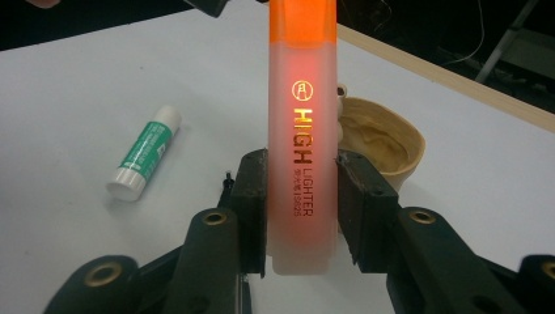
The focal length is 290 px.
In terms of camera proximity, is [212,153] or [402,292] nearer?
[402,292]

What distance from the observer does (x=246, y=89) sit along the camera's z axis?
34.6 centimetres

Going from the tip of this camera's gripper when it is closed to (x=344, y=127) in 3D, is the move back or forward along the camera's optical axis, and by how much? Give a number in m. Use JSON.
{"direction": "forward", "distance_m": 0.114}

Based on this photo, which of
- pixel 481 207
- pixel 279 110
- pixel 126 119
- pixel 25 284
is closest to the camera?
pixel 279 110

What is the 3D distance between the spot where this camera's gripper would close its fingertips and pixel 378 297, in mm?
130

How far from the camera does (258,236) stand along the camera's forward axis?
71 millimetres

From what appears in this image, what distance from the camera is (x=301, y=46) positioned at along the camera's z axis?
8.3 cm

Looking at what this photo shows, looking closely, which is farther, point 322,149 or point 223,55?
point 223,55

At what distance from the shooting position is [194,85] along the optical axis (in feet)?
1.130

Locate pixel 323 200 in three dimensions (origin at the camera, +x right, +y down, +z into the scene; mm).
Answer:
(14, 13, 86)

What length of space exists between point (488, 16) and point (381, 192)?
179.9 centimetres

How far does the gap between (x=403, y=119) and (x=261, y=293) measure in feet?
0.500

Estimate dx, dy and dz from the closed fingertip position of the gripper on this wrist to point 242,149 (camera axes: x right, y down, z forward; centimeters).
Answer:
(-4.2, -1.3, 16.2)

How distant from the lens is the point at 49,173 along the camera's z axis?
0.239 metres

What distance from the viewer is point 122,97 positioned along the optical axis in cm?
31.8

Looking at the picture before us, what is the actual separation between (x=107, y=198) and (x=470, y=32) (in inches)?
72.35

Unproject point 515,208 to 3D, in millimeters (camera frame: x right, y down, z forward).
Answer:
(208, 46, 247)

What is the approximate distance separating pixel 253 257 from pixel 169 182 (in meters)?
0.190

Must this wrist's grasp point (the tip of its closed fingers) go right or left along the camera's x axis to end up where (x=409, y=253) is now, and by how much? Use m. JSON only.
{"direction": "right", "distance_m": 0.019}

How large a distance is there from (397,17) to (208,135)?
1.892 meters

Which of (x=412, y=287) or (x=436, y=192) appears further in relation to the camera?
(x=436, y=192)

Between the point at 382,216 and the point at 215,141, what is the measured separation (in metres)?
0.227

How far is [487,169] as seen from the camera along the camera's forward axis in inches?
10.94

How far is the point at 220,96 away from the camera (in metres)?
0.333

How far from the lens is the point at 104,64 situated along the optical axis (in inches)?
14.19

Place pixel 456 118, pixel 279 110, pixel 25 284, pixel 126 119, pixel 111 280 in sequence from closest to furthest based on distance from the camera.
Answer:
1. pixel 111 280
2. pixel 279 110
3. pixel 25 284
4. pixel 126 119
5. pixel 456 118

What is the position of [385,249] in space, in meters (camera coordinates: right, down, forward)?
(0.028, 0.024, 0.074)
